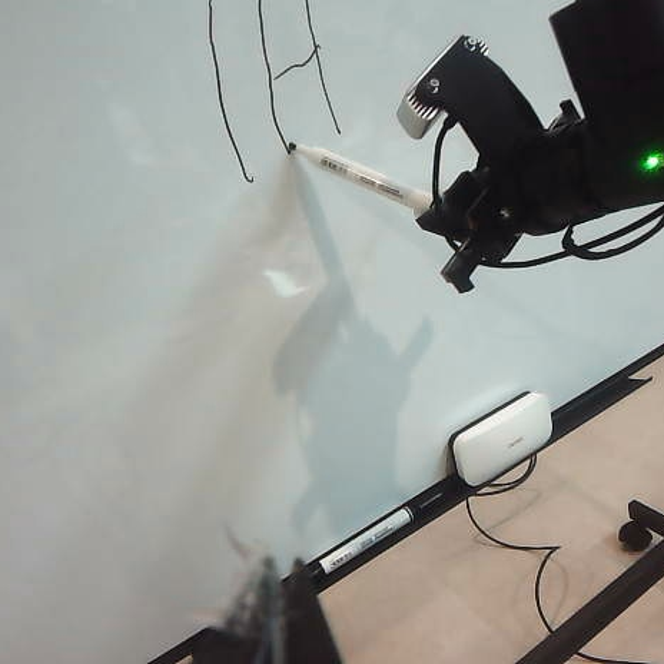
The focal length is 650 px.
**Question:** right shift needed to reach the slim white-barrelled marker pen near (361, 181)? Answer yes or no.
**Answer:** yes

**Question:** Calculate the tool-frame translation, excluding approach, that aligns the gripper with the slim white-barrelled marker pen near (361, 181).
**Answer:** It's 2.0 centimetres right and 7.3 centimetres down in the gripper's frame.

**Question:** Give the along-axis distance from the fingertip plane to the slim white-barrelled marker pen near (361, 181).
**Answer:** 44.3 centimetres more.

